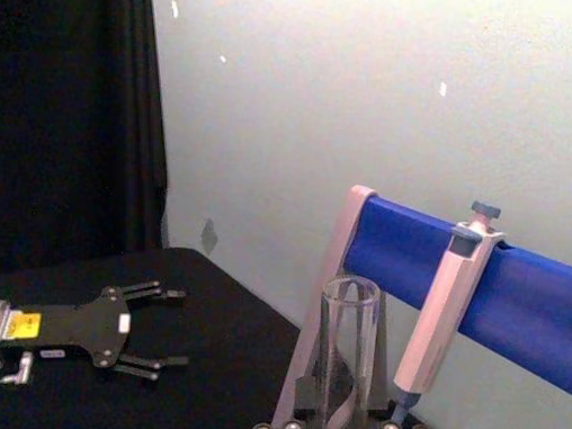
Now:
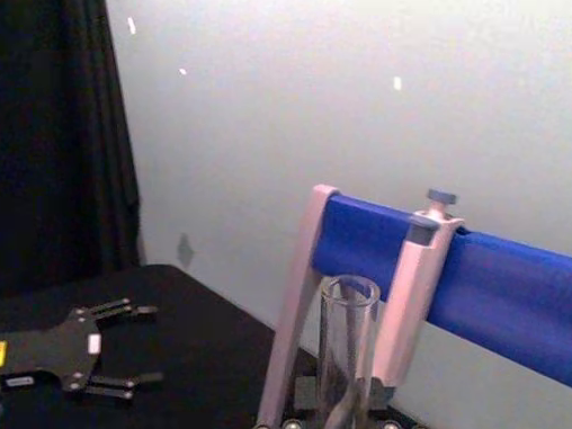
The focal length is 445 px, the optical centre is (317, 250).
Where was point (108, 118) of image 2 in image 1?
[144, 101]
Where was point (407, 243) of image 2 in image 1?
[447, 253]
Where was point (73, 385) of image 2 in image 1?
[103, 362]
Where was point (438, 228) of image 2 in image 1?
[480, 240]
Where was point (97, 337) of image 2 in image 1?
[127, 317]
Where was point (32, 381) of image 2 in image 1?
[63, 354]
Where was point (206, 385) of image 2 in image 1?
[227, 372]
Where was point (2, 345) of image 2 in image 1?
[37, 317]
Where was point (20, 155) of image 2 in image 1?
[57, 132]
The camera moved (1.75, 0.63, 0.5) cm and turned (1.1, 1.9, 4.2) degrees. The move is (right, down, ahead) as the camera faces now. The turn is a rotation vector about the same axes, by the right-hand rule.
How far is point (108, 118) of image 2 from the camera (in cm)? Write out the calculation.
Match in image 1: (144, 101)
Lens distortion: small
With the camera's turn undone = (144, 101) rotated by (-1.1, -1.9, -4.2) degrees = (118, 122)
Shift in x = 118 − 108 = 10 px
Pixels from centre = 118 − 317 = -199 px
Depth = (focal length × move right − pixels from centre × move ahead) ÷ shift = (445 × 1.75 − (-199) × 0.5) ÷ 10 = (778.75 − (-99.5)) ÷ 10 = 878.25 ÷ 10 = 87.8 cm
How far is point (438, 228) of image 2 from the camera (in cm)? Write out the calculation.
Match in image 1: (480, 240)
Lens distortion: small
With the camera's turn undone = (480, 240) rotated by (-1.1, -1.9, -4.2) degrees = (463, 237)
Shift in x = 463 − 438 = 25 px
Pixels from centre = 463 − 317 = 146 px
Depth = (focal length × move right − pixels from centre × move ahead) ÷ shift = (445 × 1.75 − 146 × 0.5) ÷ 25 = (778.75 − 73) ÷ 25 = 705.75 ÷ 25 = 28.2 cm
